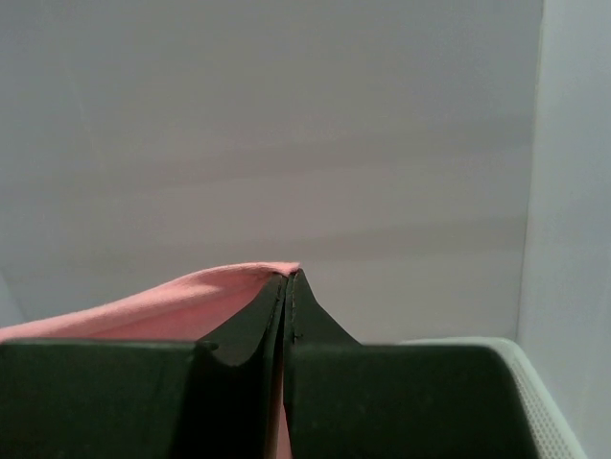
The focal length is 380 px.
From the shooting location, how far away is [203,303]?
0.147 m

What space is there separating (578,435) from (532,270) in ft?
0.884

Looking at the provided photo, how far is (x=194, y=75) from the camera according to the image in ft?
2.209

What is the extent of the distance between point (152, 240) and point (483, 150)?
68.9 cm

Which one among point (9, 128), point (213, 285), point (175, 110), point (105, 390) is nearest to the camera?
point (105, 390)

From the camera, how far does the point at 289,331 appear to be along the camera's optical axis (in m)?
0.085

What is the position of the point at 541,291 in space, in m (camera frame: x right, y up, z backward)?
(0.418, -0.110, -0.658)

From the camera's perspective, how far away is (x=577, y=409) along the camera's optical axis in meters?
0.558

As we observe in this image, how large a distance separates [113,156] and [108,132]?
0.149ft

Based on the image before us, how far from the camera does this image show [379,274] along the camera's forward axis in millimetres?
782

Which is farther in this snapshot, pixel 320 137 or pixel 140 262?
pixel 140 262

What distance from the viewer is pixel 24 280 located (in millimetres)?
917

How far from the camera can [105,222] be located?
32.21 inches

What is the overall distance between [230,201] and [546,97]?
578 millimetres

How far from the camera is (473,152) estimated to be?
66.3cm

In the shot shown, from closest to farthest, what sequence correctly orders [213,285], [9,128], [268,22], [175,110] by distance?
[213,285] < [268,22] < [175,110] < [9,128]

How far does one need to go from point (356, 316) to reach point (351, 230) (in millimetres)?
205

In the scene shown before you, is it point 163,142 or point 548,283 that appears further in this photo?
point 163,142

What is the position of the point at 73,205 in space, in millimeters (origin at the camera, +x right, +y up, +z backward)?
(-506, 53, -812)

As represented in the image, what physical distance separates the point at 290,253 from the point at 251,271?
648mm

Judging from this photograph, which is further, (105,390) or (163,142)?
(163,142)

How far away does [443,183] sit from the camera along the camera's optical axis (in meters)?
0.692

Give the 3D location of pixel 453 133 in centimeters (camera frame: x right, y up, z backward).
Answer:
(25.8, 16.7, -65.6)
